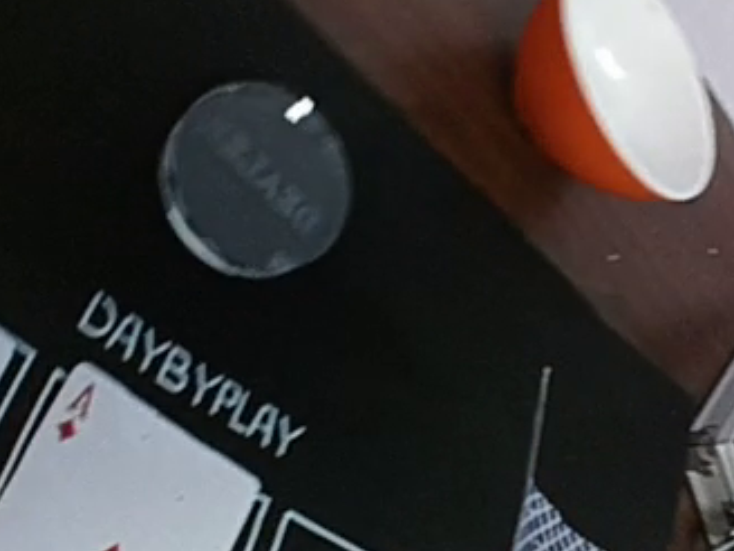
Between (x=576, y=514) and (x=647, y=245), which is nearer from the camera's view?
(x=576, y=514)

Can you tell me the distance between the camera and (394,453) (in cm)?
23.6

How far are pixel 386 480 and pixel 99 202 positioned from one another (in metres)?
0.120

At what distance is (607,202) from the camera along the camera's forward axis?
1.191 ft

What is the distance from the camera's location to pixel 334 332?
233mm

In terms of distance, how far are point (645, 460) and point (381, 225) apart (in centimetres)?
16.1

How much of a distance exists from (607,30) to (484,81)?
7.3cm

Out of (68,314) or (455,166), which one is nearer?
(68,314)

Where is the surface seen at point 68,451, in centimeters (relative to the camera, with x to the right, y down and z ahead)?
(-7.4, 4.1, 17.2)

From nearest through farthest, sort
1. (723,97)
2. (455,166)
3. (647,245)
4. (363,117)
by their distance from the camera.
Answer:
(363,117) → (455,166) → (647,245) → (723,97)

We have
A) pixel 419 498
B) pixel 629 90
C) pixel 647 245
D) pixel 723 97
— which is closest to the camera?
pixel 419 498

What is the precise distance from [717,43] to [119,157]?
0.430m

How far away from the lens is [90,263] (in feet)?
0.621

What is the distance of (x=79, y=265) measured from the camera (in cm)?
18.7

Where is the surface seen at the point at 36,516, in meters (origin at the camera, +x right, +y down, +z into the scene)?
(-0.081, 0.055, 0.163)

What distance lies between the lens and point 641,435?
0.310 m

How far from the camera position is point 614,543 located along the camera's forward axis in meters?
0.281

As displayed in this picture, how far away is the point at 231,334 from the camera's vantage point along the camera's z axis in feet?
0.692

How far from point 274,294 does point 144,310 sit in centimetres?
4.2

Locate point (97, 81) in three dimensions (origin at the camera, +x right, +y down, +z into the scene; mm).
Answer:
(-77, -55, 200)

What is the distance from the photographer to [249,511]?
199mm

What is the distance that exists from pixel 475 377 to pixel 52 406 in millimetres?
147

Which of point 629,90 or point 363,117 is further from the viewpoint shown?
point 629,90
